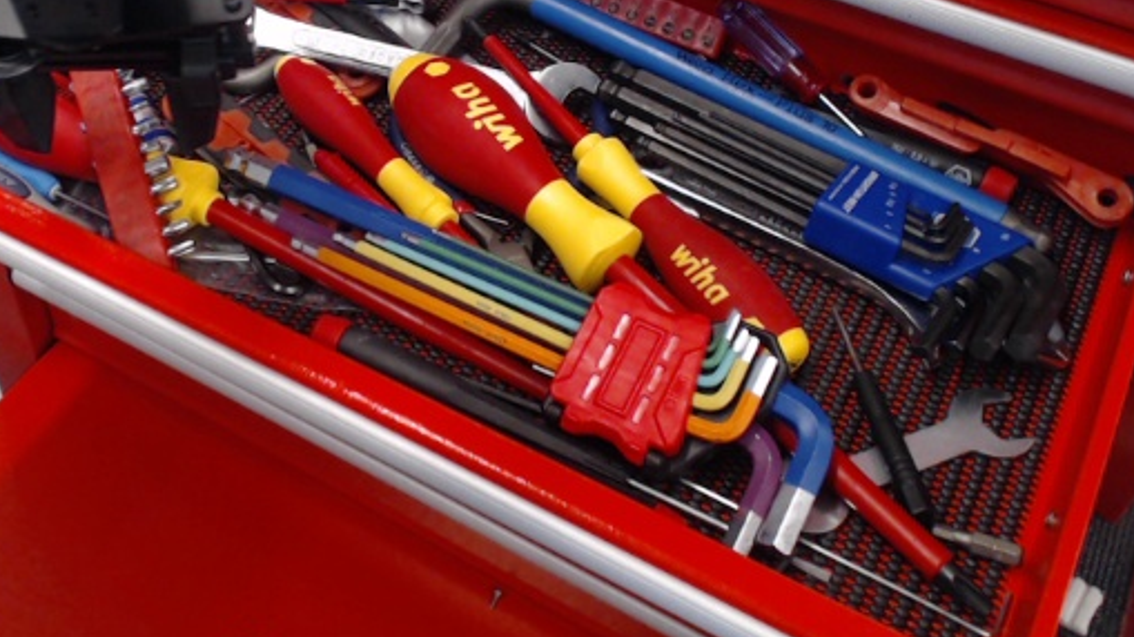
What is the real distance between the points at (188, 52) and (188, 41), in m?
0.004
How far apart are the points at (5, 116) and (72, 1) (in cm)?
6.4
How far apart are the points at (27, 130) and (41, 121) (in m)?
0.016
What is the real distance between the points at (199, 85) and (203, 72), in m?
0.006
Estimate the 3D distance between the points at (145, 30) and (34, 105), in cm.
6.8
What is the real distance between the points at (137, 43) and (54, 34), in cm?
2.9
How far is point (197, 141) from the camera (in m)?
0.434
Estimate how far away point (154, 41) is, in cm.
40.7
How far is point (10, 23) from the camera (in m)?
0.388
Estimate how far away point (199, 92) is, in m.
0.406
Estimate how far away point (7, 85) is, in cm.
40.5
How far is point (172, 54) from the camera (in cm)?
40.5
